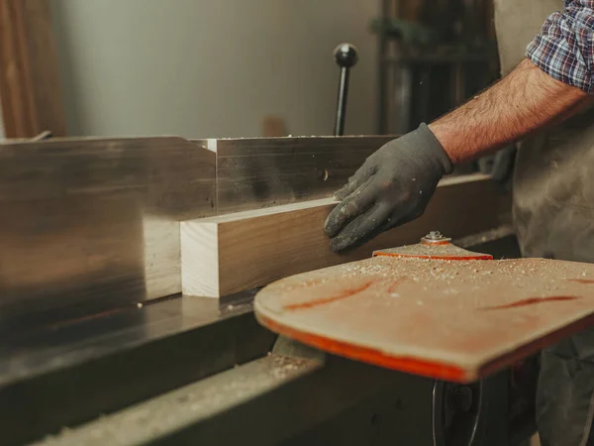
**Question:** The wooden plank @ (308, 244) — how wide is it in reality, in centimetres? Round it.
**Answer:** 7cm

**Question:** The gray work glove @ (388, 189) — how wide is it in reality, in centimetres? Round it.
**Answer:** 9cm

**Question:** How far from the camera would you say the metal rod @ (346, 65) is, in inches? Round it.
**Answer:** 54in

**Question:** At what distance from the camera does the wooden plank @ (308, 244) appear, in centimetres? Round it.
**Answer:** 111cm

